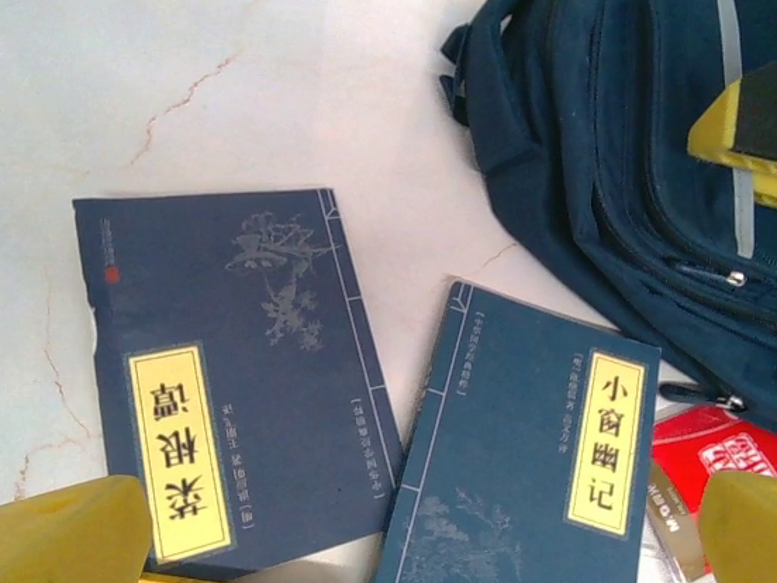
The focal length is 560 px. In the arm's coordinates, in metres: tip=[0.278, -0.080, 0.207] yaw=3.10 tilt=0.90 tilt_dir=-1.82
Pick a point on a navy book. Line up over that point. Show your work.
Navy book: at (515, 533)
Going straight down, the gripper lands at: (328, 521)
Offset right in the image ≈ 0.091 m
Offset up in the image ≈ -0.004 m
Image right, in the arm's axes = (cos(yaw), sin(yaw)) = (cos(3.10), sin(3.10)) = (-0.999, 0.042)
Image up, in the arm's axes = (-sin(yaw), cos(yaw)) = (-0.042, -0.999)
Move = offset right · image right + offset up · image up = 0.091 · (-0.999, 0.042) + (-0.004) · (-0.042, -0.999) = (-0.091, 0.008) m
New position = tip + move = (0.278, -0.080) + (-0.091, 0.008) = (0.187, -0.072) m
Length of the move = √((-0.091)² + 0.008²) = 0.091 m
Lined up to begin with (within 0.02 m)? 0.091 ≥ 0.02, so no
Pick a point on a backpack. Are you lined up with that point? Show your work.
Backpack: at (590, 65)
Going straight down, the gripper lands at: (328, 521)
Offset right in the image ≈ 0.128 m
Offset up in the image ≈ 0.241 m
Image right, in the arm's axes = (cos(yaw), sin(yaw)) = (cos(3.10), sin(3.10)) = (-0.999, 0.042)
Image up, in the arm's axes = (-sin(yaw), cos(yaw)) = (-0.042, -0.999)
Move = offset right · image right + offset up · image up = 0.128 · (-0.999, 0.042) + 0.241 · (-0.042, -0.999) = (-0.138, -0.235) m
New position = tip + move = (0.278, -0.080) + (-0.138, -0.235) = (0.140, -0.315) m
Length of the move = √((-0.138)² + (-0.235)²) = 0.273 m
Lined up (within 0.02 m)? 0.273 ≥ 0.02, so no
